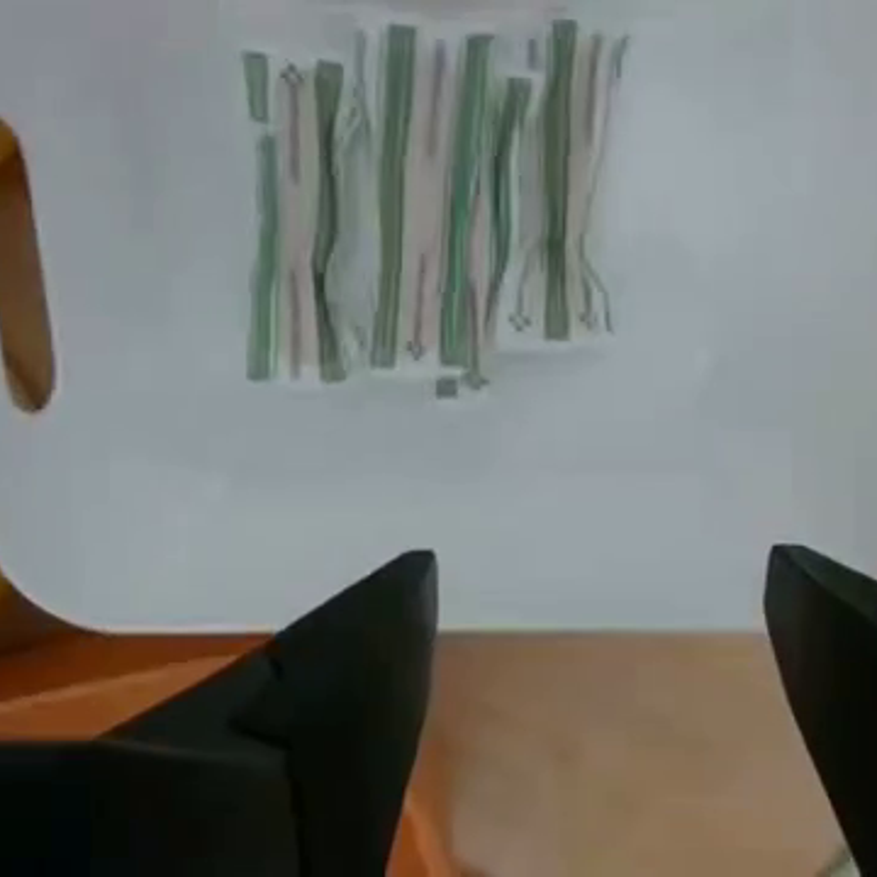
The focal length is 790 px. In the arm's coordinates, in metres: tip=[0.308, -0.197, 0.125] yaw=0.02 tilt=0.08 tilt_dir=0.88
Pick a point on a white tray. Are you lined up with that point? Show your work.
White tray: pixel (196, 498)
Where the gripper would land: (538, 382)
Gap right in the picture ≈ -0.099 m
Gap up in the picture ≈ -0.033 m
Picture right, in the arm's axes = (cos(yaw), sin(yaw)) = (cos(0.02), sin(0.02)) = (1.000, 0.020)
Picture up, in the arm's axes = (-sin(yaw), cos(yaw)) = (-0.020, 1.000)
Move = gap right × picture right + gap up × picture up = -0.099 × (1.000, 0.020) + (-0.033) × (-0.020, 1.000) = (-0.098, -0.035) m
Goal = tip + move = (0.308, -0.197) + (-0.098, -0.035) = (0.210, -0.232) m
Length of the move = √((-0.098)² + (-0.035)²) = 0.104 m
Lined up (within 0.02 m)? 0.104 ≥ 0.02, so no
